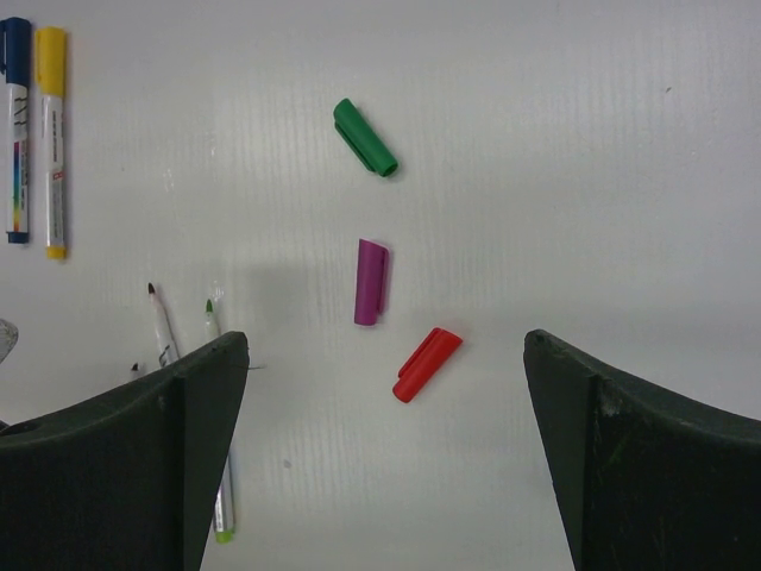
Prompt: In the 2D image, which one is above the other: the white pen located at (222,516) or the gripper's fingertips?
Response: In the 2D image, the gripper's fingertips are above the white pen located at (222,516).

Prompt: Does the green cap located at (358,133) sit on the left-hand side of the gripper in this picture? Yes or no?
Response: yes

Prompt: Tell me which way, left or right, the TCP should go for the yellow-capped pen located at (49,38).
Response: Going by the photo, left.

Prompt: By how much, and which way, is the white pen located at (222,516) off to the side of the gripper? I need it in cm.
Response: Close to 9.0 cm to the left.

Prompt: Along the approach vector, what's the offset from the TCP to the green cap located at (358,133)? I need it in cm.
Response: Around 11.9 cm to go.

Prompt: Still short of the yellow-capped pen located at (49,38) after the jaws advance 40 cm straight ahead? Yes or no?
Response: no

